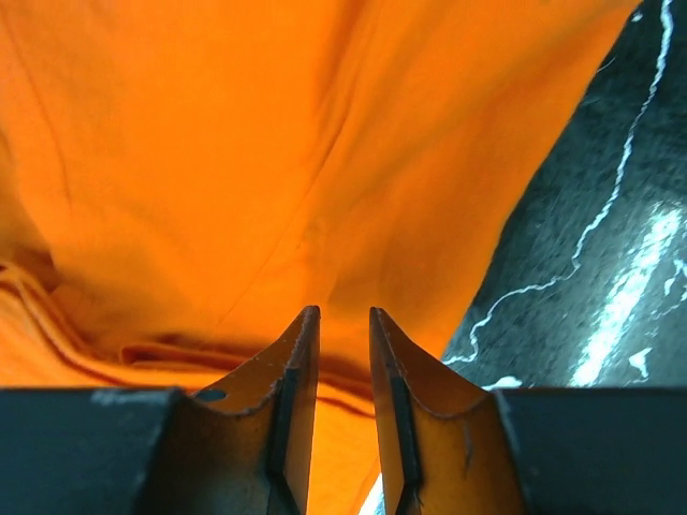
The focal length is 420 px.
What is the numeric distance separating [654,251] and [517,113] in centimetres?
6.4

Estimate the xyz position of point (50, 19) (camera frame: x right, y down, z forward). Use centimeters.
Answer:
(-10.3, -8.4, 14.5)

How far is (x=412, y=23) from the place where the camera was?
0.121m

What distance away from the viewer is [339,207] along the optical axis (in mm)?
143

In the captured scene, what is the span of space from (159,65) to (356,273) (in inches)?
3.85

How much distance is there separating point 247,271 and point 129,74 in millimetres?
80

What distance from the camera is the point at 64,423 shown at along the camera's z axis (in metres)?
0.032

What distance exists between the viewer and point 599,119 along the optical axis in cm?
12.6

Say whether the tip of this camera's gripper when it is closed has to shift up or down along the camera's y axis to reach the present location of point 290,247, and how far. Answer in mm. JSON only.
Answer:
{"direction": "up", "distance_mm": 25}

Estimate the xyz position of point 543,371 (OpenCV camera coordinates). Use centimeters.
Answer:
(7.4, 4.2, 15.9)

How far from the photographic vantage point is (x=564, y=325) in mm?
151

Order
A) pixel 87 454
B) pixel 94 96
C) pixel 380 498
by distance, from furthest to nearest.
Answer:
pixel 380 498 > pixel 94 96 > pixel 87 454

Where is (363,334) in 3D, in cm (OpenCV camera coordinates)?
(0.6, 2.8, 16.1)

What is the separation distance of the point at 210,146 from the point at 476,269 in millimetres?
102

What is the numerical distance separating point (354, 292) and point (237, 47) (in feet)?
0.297

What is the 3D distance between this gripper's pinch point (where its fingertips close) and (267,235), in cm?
4.0

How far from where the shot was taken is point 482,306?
0.156 m

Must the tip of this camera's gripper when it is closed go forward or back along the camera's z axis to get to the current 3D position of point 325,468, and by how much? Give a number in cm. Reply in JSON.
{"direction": "forward", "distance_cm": 3.7}

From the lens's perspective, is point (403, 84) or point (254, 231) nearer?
point (403, 84)

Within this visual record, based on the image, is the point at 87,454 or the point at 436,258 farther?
the point at 436,258

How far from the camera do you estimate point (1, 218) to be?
173mm

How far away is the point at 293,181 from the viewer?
0.477 feet

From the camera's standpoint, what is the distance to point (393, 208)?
0.142 metres

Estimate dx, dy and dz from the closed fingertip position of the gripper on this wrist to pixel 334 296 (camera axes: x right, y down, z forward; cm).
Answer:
(-0.3, -0.7, 0.7)

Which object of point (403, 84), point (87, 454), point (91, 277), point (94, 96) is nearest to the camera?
point (87, 454)

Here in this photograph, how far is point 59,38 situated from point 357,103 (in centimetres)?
11.1

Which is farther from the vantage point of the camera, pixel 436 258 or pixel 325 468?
pixel 325 468
